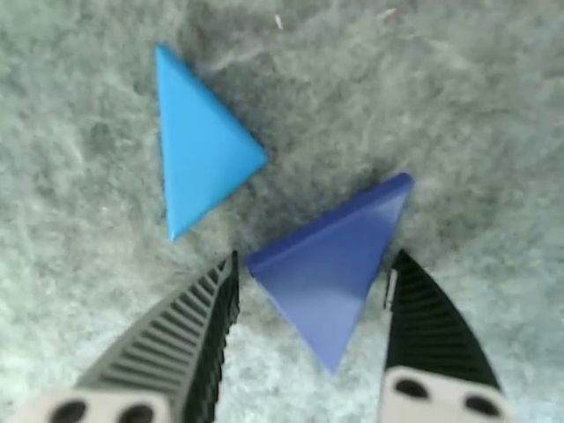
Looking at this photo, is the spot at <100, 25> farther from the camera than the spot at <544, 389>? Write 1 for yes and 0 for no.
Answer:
0
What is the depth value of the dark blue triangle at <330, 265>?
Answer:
About 10.9 cm.
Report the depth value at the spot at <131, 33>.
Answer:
About 9.3 cm.
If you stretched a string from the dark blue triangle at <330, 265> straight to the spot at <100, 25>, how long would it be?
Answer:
About 8.2 cm.
